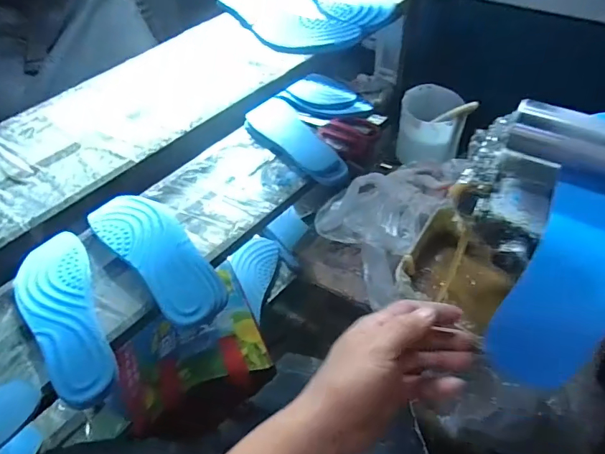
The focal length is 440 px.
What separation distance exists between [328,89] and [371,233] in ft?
1.267

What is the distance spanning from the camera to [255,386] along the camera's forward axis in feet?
1.963

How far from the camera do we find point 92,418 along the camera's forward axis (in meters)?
0.686

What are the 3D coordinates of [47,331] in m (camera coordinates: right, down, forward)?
(-0.302, 0.123, 0.518)

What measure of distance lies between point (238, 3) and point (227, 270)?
407 millimetres

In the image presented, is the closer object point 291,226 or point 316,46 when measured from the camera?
point 316,46

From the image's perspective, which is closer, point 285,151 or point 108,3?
point 285,151

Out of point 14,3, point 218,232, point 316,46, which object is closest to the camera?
point 316,46

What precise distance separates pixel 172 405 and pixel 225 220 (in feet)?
0.876

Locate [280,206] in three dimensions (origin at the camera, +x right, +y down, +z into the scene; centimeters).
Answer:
(-3.3, -3.1, 66.3)

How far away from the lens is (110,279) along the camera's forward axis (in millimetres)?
583

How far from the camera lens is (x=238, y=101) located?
494 mm

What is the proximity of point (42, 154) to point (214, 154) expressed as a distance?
314mm

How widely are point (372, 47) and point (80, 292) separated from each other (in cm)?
68.7

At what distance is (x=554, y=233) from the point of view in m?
0.311

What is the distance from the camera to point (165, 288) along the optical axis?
53.8 cm

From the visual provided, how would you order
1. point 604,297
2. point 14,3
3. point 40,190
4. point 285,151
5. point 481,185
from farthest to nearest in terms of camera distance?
point 14,3 > point 285,151 > point 40,190 > point 481,185 > point 604,297

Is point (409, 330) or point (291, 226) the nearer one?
point (409, 330)

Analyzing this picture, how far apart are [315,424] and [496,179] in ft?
0.764

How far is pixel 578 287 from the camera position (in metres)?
0.303

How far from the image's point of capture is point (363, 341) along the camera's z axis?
1.038 ft

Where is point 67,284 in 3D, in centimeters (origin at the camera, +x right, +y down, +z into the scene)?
(-30.2, 7.4, 56.4)

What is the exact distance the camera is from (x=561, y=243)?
30.6 cm
